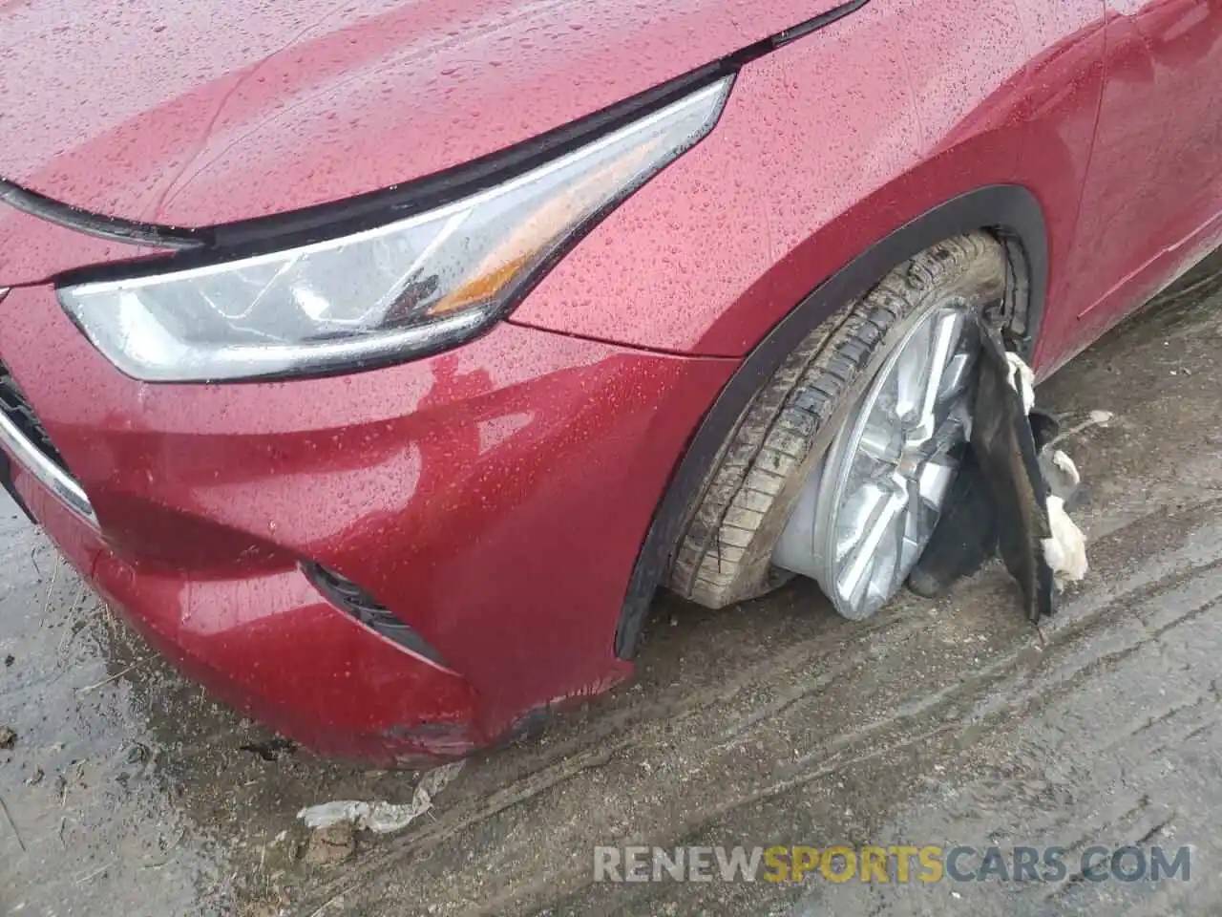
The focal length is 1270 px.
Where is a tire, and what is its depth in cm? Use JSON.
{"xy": [815, 419], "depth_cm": 166.5}
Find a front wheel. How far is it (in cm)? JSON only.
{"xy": [850, 441], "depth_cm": 180.4}
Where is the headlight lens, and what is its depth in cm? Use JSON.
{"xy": [376, 273], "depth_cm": 138.2}
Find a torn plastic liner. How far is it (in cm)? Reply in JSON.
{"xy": [999, 489], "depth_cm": 201.4}
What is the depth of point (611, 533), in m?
1.533
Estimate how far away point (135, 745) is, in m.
2.016
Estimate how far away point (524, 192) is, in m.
1.405
